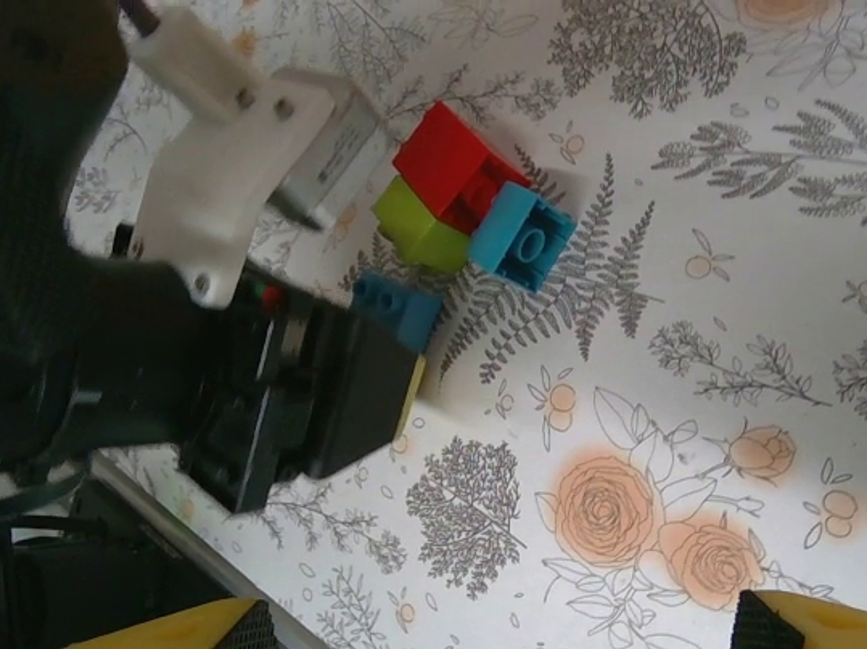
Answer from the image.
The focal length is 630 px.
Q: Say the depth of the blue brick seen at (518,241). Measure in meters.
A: 0.226 metres.
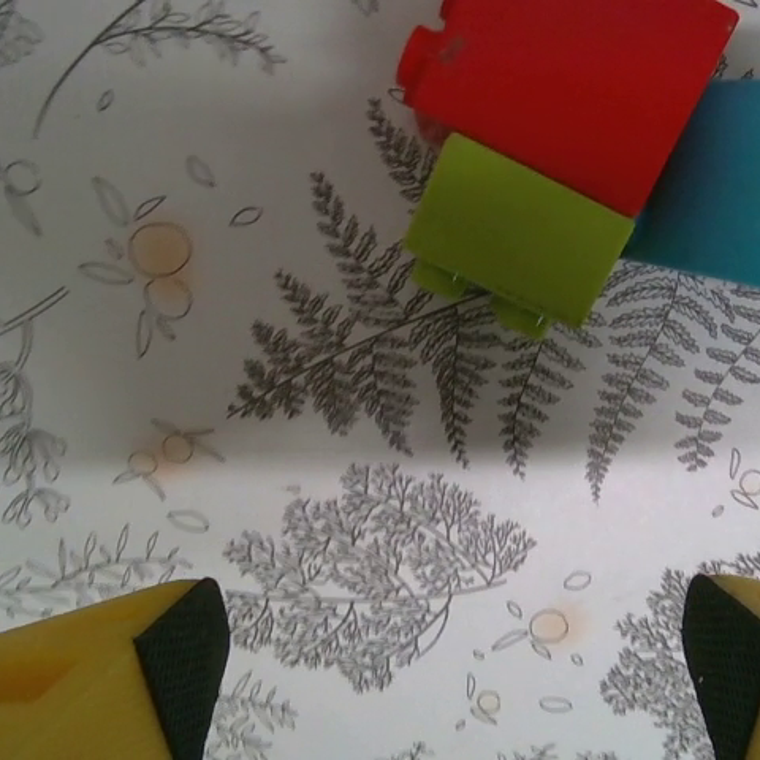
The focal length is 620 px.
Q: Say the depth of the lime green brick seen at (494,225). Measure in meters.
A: 0.095 metres.
